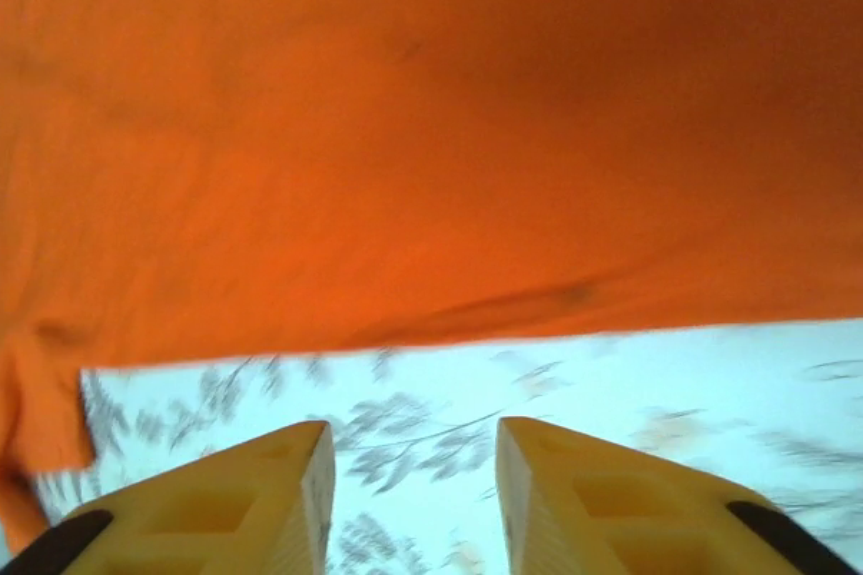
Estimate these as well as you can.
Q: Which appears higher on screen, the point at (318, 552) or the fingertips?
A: the fingertips
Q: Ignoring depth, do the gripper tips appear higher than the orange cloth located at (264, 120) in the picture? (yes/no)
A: no
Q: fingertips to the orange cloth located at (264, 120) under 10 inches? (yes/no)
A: yes
